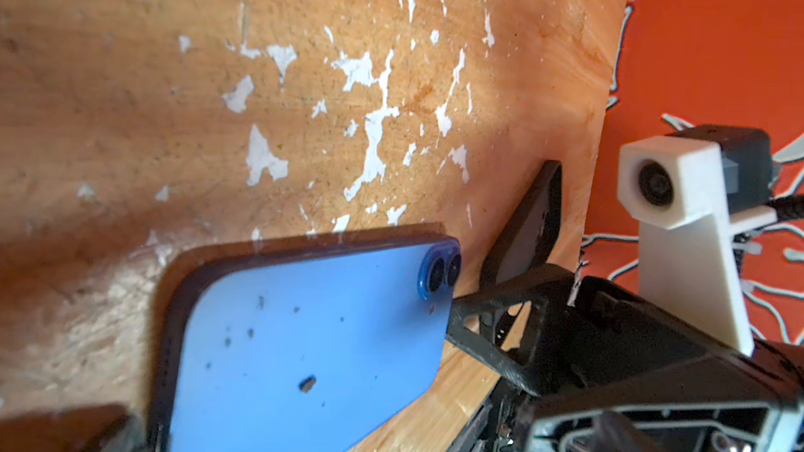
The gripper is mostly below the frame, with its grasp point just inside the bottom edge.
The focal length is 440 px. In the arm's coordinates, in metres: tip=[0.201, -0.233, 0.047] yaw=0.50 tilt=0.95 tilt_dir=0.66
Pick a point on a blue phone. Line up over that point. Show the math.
Blue phone: pixel (299, 337)
Where the gripper would land: (251, 372)
Gap right in the image ≈ 0.017 m
Gap up in the image ≈ 0.000 m
Image right, in the arm's axes = (cos(yaw), sin(yaw)) = (cos(0.50), sin(0.50)) = (0.878, 0.479)
Image up, in the arm's axes = (-sin(yaw), cos(yaw)) = (-0.479, 0.878)
Move = gap right * image right + gap up * image up = 0.017 * (0.878, 0.479) + 0.000 * (-0.479, 0.878) = (0.015, 0.008) m
Target = tip + move = (0.201, -0.233) + (0.015, 0.008) = (0.216, -0.225) m
Distance to move = sqrt(0.015^2 + 0.008^2) = 0.017 m
Lined up before the move (within 0.02 m)? 0.017 < 0.02, so yes
